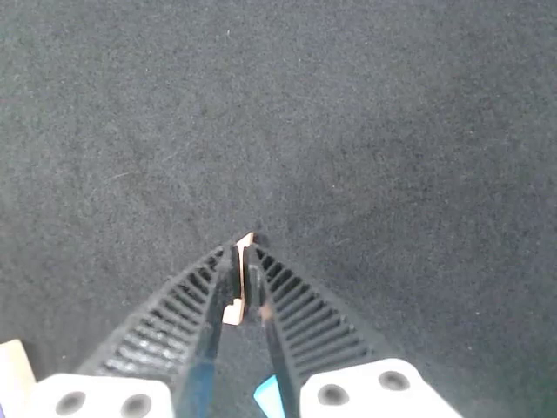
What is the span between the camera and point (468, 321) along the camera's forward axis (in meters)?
0.143

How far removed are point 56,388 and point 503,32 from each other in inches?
7.18

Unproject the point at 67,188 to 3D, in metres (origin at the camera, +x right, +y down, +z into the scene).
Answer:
(-0.097, -0.009, 0.173)

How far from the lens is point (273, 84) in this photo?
0.165 metres

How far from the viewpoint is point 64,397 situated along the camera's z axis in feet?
0.234

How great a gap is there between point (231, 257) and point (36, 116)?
12.9 centimetres

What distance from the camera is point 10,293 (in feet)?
0.563

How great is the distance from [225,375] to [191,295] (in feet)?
0.213

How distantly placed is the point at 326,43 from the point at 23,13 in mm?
150

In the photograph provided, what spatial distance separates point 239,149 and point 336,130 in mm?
41

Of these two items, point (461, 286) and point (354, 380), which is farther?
point (461, 286)

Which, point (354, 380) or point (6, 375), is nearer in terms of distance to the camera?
point (354, 380)

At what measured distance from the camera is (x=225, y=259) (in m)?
0.118

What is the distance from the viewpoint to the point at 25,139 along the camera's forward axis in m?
0.180

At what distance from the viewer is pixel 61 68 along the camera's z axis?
0.596 ft

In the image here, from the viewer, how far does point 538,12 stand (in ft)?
0.501

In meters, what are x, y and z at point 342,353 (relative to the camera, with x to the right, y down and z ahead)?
(0.012, 0.031, 0.086)

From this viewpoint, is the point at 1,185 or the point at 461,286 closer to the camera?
the point at 461,286

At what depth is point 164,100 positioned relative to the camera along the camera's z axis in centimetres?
17.2

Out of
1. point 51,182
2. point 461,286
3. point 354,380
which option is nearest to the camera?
point 354,380

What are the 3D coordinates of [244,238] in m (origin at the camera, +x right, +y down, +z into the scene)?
(-0.017, 0.011, 0.154)

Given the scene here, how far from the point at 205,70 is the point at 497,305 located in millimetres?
149

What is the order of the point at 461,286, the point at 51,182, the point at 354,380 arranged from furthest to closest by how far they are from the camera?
the point at 51,182, the point at 461,286, the point at 354,380
